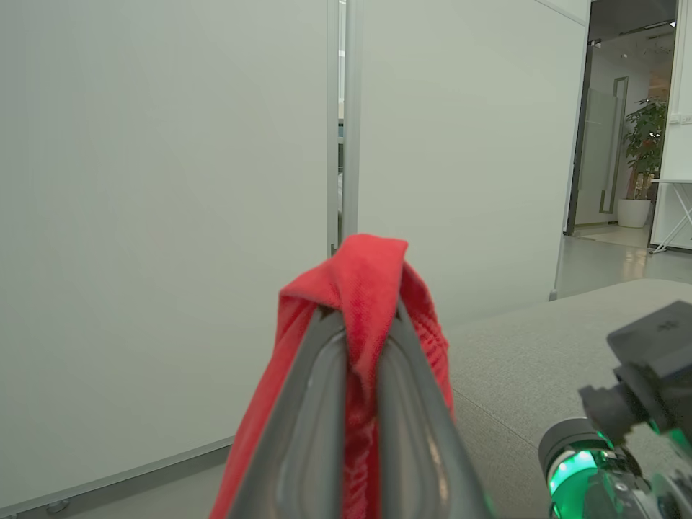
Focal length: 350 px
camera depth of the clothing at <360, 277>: 8.9 centimetres.
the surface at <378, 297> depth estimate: 8.5 centimetres.
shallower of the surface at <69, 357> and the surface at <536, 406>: The surface at <536, 406>.
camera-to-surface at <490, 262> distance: 117.3 centimetres.
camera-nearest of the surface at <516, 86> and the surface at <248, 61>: The surface at <248, 61>.
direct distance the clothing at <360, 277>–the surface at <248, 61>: 78.3 centimetres.
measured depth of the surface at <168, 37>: 64.8 centimetres.
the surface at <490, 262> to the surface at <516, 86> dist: 55.3 centimetres.
